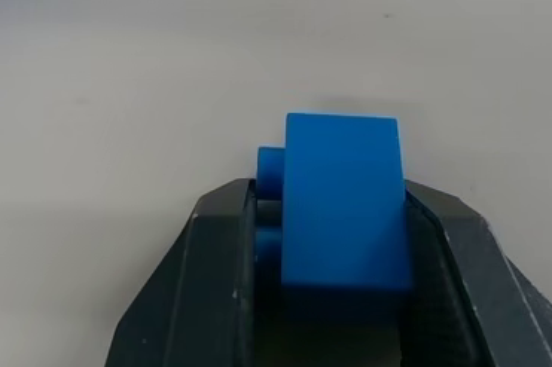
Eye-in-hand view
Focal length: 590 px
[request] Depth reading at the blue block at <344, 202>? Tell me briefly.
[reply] About 83 mm from the camera.
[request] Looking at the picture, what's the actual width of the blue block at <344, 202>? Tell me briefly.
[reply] Something like 17 mm.
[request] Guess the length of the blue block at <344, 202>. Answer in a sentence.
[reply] It measures roughly 31 mm.
